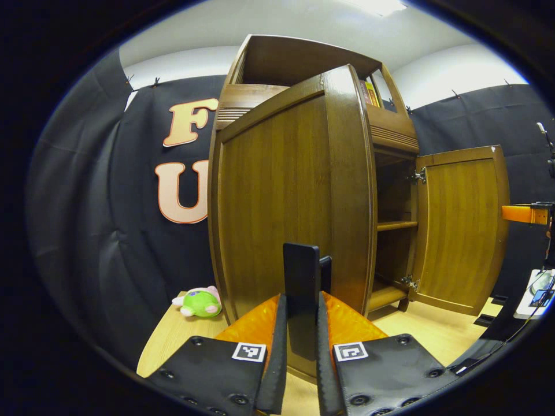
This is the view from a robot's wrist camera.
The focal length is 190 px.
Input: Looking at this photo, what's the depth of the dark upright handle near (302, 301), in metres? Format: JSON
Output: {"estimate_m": 0.110}
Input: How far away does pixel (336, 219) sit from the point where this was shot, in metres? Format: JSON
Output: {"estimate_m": 0.152}
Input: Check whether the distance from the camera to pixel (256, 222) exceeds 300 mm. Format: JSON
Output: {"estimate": false}
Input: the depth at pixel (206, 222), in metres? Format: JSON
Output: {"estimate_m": 0.830}
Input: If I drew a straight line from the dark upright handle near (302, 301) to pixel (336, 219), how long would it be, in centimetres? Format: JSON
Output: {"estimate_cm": 8.2}
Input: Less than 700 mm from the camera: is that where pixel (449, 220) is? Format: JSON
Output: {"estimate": true}
